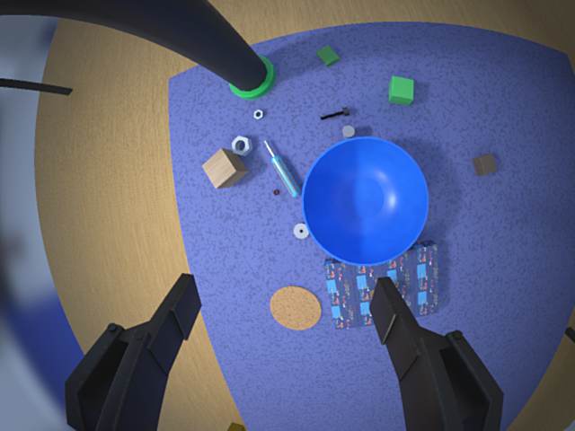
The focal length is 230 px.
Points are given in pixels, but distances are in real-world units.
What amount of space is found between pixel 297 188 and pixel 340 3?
4.054ft

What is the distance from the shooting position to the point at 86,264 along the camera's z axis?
1786 millimetres

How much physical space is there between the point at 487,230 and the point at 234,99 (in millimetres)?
546

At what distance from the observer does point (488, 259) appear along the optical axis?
1.066 ft

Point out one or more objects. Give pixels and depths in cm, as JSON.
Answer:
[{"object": "bowl", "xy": [365, 201], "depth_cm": 37.2}, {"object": "gear", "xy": [298, 231], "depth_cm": 40.3}, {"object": "cylinder", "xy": [349, 132], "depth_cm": 33.5}, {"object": "nut", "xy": [237, 144], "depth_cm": 40.9}, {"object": "screwdriver", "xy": [284, 172], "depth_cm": 38.5}, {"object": "book", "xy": [361, 281], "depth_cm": 36.6}]

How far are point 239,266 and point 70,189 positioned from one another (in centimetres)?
256.8

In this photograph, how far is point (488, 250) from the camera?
323mm

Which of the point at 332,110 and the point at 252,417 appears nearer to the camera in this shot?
the point at 332,110

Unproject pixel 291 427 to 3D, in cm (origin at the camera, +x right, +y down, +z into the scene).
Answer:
(1.3, 67.5, 52.1)

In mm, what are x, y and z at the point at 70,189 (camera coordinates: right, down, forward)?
(-2310, -282, 1702)

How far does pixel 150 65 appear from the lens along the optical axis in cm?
121.8

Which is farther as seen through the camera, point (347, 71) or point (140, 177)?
point (140, 177)

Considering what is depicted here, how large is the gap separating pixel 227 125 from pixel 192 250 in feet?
0.907

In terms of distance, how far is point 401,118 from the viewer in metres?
0.337

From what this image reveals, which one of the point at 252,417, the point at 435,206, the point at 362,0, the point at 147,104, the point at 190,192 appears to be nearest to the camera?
the point at 435,206

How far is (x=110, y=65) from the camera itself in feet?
4.371

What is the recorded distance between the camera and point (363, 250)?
0.347m

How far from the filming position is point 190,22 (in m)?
0.147
